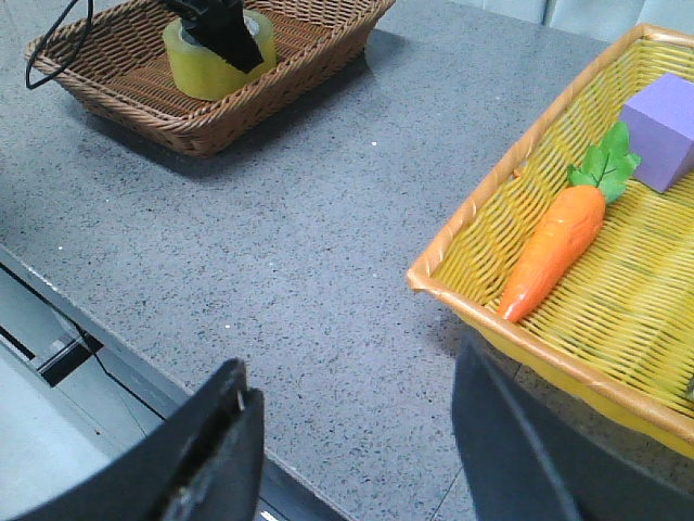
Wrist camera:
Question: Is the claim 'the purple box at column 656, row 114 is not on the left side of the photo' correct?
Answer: yes

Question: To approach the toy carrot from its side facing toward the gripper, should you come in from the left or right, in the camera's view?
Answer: left

